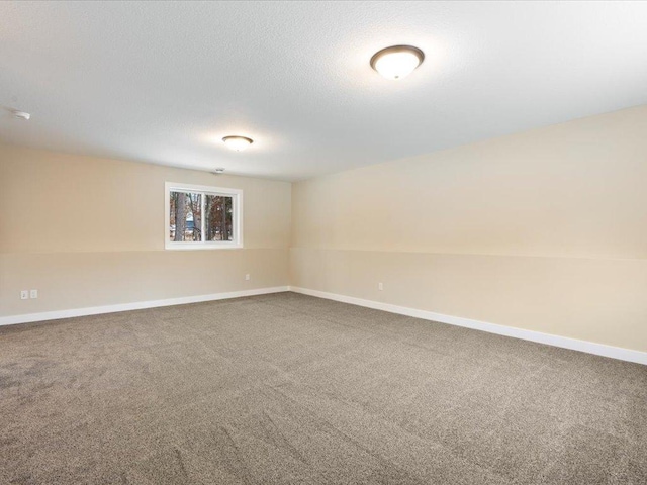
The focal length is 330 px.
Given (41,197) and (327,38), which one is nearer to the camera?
(327,38)

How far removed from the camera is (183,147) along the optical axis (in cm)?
447

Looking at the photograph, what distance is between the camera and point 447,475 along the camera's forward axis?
5.26 feet

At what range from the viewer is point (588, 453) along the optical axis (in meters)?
1.79

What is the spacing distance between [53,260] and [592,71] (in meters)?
6.38

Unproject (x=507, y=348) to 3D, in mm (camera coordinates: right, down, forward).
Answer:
(1967, 1126, 3482)

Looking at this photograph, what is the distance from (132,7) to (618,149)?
4259 mm

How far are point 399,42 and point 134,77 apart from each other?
200 centimetres

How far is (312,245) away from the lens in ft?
22.7

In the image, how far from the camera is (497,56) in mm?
2264

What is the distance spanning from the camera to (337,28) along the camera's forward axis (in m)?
1.96

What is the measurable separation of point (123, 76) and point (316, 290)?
4.87 m

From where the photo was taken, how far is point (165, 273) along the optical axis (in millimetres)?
5555

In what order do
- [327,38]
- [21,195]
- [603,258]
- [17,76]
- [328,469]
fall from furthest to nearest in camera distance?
[21,195] → [603,258] → [17,76] → [327,38] → [328,469]

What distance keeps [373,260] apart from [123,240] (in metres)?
4.09

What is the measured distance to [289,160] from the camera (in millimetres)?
5234

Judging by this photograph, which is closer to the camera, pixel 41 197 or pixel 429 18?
pixel 429 18

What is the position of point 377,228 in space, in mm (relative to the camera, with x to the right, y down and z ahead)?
(931, -235, 5625)

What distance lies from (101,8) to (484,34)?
2.23 metres

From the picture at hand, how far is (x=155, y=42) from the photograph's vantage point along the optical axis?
6.89 feet

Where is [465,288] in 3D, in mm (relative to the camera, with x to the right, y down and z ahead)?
(1881, 609, 4324)

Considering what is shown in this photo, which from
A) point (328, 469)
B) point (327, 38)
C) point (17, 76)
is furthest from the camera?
point (17, 76)

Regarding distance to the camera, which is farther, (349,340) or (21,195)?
(21,195)
